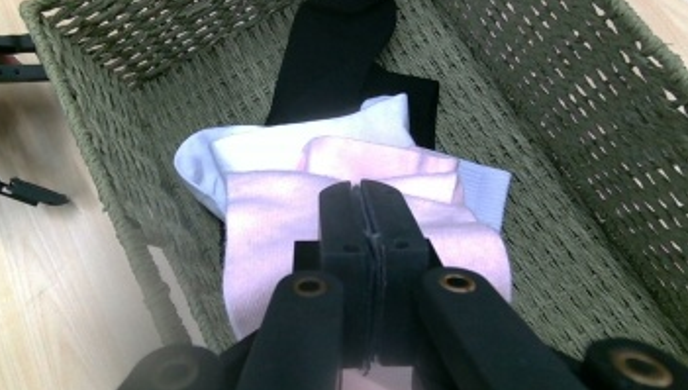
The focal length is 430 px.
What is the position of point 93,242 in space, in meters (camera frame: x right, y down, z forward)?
(-0.192, 0.036, 0.314)

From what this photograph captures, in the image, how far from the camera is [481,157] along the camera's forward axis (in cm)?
30.9

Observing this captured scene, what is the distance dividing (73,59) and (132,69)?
65 mm

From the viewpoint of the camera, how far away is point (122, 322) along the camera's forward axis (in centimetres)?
30.1

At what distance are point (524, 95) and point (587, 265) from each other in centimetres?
12.2

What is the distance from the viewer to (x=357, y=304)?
0.265 feet

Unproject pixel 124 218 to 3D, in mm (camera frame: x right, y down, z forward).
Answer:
(-105, 11, 197)

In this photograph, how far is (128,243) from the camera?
0.19 meters

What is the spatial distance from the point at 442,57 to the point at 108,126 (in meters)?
0.24

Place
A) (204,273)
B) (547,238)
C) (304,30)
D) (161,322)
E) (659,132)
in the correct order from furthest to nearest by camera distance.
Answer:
(304,30) > (547,238) > (204,273) > (659,132) > (161,322)

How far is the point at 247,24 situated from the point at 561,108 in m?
0.23

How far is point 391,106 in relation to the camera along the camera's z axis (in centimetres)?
29.1

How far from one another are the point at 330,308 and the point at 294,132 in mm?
228

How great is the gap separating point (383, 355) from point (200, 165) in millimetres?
238

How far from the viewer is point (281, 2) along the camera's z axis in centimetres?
32.9

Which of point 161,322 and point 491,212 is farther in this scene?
point 491,212

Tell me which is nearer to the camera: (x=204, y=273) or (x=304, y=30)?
(x=204, y=273)

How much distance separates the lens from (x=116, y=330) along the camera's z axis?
300 mm

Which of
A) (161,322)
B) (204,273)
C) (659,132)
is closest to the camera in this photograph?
(161,322)

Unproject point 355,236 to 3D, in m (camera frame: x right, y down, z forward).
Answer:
(0.002, 0.008, 0.086)

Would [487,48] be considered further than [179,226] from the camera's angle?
Yes

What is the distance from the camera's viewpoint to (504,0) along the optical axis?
10.60 inches

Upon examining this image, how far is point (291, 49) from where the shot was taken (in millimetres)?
323
